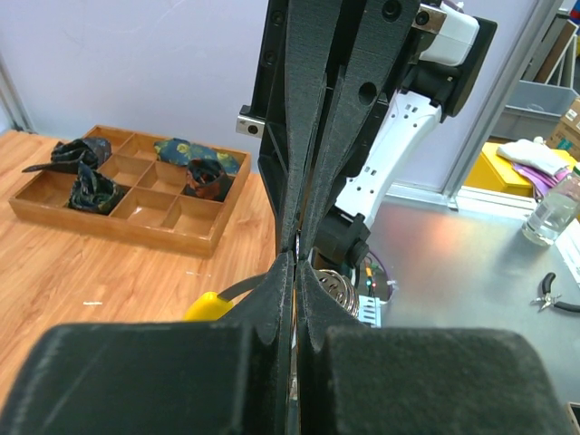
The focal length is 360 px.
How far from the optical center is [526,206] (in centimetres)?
81.0

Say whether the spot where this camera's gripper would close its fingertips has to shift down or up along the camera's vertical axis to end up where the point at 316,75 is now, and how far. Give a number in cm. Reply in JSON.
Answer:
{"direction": "up", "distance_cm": 7.9}

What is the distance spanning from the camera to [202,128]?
0.794 metres

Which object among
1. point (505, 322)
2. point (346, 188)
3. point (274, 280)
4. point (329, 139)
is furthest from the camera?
point (505, 322)

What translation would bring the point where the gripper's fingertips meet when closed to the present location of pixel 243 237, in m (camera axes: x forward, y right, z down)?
(0.493, -0.094, 0.013)

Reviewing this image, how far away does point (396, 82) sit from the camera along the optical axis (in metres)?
0.182

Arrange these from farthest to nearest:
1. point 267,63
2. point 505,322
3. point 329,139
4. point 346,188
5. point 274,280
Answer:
1. point 505,322
2. point 346,188
3. point 267,63
4. point 329,139
5. point 274,280

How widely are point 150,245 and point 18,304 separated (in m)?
0.196

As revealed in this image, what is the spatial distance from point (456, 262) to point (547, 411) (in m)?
0.693

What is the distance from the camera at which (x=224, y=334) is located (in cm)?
3.4

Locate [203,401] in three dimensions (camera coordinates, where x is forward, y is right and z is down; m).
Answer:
(0.030, -0.008, 0.016)

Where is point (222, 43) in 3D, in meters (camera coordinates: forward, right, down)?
(0.667, -0.139, -0.335)

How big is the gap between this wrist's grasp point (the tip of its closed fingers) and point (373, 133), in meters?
0.094

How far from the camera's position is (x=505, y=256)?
68.8 cm

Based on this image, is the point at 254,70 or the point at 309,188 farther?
the point at 254,70

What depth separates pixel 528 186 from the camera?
107.9cm

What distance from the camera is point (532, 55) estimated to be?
0.600m

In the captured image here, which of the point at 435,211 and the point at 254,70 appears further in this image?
the point at 435,211

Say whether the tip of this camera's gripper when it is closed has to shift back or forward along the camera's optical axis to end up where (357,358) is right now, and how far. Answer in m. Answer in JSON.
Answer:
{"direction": "back", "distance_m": 0.117}

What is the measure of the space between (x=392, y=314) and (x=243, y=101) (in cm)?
51.0

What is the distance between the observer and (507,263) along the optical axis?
0.674m

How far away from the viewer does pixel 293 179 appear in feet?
0.491

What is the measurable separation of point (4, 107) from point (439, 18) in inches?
38.67

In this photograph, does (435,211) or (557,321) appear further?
(435,211)

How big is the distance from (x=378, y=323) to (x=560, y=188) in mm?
452

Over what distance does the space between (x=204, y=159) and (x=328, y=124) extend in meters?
0.563

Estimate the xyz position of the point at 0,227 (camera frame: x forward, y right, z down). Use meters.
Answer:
(0.595, -0.502, 0.011)
